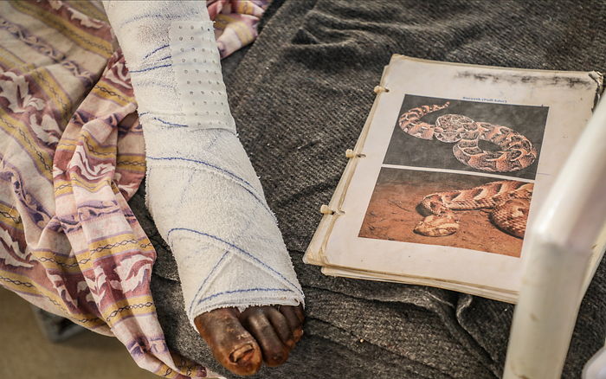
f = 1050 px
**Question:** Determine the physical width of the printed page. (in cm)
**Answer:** 21.2

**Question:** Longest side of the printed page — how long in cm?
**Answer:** 30.0

